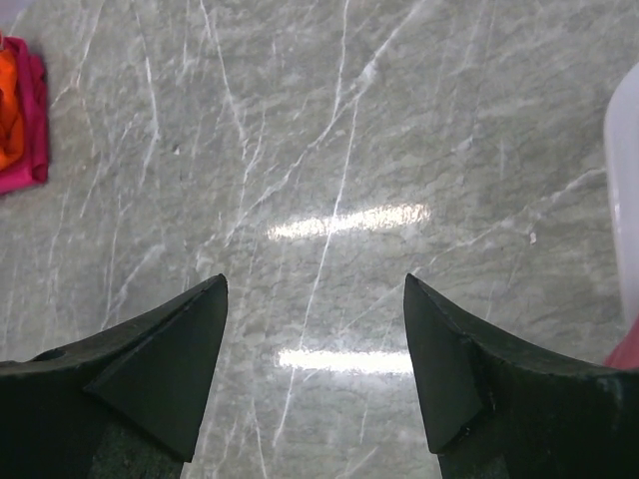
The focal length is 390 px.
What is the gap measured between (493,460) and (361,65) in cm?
32.1

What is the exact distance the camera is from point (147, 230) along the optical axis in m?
0.46

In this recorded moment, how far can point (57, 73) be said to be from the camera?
0.55 metres

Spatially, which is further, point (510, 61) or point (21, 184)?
point (21, 184)

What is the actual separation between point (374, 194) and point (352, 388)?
0.17 m

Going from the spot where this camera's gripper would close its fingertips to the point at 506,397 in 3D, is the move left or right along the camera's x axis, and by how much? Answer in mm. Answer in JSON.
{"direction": "right", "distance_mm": 35}

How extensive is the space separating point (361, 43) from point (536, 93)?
14.7cm

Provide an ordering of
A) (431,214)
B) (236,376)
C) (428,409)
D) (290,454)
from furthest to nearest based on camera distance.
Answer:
(236,376)
(290,454)
(431,214)
(428,409)

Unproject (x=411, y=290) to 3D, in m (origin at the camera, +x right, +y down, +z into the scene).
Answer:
(0.029, 0.018, 0.134)

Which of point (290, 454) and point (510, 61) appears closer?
point (510, 61)

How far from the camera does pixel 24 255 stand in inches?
23.25

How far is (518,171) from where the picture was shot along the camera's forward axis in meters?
0.28

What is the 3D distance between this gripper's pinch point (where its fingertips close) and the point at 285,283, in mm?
223

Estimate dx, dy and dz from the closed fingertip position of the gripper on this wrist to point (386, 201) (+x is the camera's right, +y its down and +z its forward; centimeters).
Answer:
(5.4, -4.8, 17.3)

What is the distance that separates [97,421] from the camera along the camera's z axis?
0.07m

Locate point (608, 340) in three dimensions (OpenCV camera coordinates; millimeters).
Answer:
(182, 67, 251)

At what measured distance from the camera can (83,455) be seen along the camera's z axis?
0.07 meters

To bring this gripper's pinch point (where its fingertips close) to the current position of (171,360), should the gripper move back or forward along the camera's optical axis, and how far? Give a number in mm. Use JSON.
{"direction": "back", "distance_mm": 52}

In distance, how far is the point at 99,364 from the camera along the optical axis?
0.229 feet

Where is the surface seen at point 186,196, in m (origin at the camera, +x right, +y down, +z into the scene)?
(-0.155, -0.045, 0.430)

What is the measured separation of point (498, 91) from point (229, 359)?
343 mm

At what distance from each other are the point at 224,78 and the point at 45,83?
1.138 ft

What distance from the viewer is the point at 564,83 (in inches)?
10.38

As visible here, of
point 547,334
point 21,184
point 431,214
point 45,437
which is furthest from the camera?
point 21,184

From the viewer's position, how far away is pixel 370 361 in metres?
0.33

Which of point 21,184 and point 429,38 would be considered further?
point 21,184

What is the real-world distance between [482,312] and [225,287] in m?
0.21
